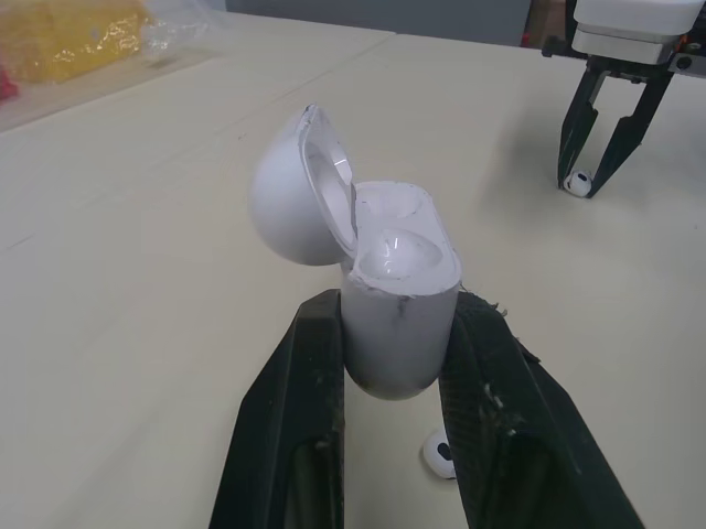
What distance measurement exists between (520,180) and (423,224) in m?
0.250

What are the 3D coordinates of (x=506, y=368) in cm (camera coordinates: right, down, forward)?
(2.4, 1.6, 6.5)

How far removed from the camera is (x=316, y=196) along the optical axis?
0.236ft

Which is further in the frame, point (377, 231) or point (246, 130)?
point (246, 130)

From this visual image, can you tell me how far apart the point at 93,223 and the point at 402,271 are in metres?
0.250

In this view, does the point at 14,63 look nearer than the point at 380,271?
No

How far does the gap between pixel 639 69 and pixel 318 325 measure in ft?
0.854

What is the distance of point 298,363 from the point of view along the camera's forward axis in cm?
6.6

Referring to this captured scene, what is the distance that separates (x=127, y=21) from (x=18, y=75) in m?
0.135

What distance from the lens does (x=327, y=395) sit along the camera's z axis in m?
0.062

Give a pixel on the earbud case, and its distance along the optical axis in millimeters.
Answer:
[402, 277], 71 millimeters

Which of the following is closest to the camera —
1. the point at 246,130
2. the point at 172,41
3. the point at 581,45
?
the point at 581,45

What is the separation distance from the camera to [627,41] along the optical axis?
0.675ft

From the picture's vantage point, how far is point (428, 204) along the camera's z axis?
0.298 ft

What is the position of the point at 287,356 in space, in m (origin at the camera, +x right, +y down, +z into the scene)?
(-0.010, 0.015, 0.068)

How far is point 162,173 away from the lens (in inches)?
12.00

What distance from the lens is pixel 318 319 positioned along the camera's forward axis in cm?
7.5

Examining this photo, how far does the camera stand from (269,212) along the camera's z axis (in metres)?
0.074
